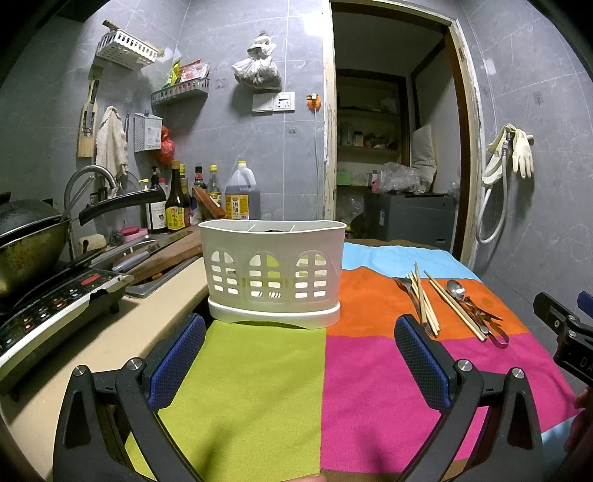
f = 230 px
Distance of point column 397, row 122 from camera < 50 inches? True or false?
False.

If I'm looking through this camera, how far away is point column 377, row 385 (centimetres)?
Roughly 18.2 centimetres from the viewpoint.

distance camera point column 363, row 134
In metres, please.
I'd estimate 1.933 metres.

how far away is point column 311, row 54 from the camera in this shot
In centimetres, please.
Depth: 69.4 centimetres.

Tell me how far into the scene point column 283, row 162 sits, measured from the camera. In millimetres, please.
The depth is 849 millimetres.

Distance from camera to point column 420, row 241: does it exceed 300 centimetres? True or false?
False.

